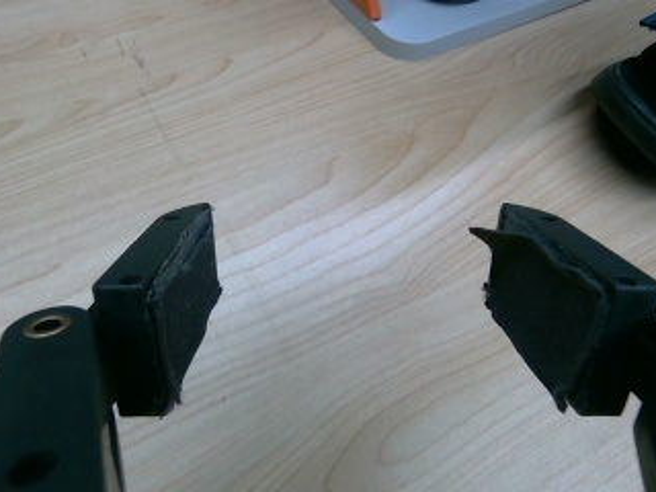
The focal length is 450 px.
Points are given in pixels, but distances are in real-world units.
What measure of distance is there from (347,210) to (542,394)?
113mm

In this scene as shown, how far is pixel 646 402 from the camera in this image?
7.3 cm

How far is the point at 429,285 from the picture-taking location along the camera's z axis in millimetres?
195

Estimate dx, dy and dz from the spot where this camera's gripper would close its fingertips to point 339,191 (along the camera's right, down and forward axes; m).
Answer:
(0.002, -0.022, 0.110)

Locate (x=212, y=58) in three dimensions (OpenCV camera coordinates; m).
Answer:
(-0.069, -0.112, 0.263)

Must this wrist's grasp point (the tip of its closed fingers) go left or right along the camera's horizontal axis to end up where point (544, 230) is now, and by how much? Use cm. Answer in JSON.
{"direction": "right", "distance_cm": 4.1}

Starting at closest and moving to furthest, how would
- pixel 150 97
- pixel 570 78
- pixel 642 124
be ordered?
pixel 642 124 < pixel 150 97 < pixel 570 78

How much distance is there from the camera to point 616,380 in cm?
7.8

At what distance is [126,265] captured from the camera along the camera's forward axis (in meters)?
0.078

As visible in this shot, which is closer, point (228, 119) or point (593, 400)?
point (593, 400)

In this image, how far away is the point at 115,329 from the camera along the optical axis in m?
0.073

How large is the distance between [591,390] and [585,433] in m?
0.112

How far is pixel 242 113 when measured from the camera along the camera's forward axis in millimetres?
241

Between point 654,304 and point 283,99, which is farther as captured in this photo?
point 283,99

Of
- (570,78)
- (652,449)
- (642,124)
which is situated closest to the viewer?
(652,449)

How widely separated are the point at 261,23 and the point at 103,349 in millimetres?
266

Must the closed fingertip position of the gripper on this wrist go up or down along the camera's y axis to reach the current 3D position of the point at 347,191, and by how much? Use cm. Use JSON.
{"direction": "up", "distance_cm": 2.2}

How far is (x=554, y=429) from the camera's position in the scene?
0.167 m

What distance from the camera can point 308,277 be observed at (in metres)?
0.193

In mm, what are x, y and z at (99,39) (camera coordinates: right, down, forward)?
(-138, -124, 265)

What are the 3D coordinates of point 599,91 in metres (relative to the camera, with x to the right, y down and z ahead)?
(0.141, -0.080, 0.230)

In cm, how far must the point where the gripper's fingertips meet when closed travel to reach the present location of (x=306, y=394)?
8.5

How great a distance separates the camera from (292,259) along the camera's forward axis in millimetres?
196

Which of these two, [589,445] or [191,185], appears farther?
[191,185]

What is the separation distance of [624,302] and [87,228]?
7.87 inches

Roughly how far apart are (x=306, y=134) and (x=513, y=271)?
161 mm

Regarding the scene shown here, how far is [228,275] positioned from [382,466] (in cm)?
9.6
